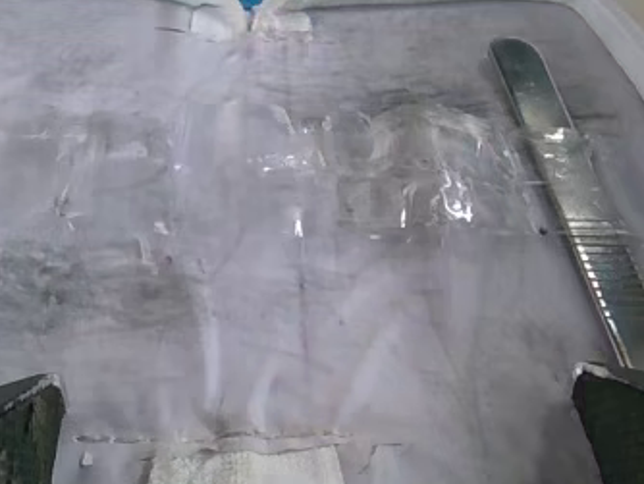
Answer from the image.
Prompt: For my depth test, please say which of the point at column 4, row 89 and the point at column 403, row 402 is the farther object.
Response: point at column 4, row 89

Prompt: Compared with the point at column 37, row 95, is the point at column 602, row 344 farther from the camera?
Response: no

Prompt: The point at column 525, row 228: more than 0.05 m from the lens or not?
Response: yes

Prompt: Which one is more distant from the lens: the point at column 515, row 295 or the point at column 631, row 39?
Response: point at column 631, row 39

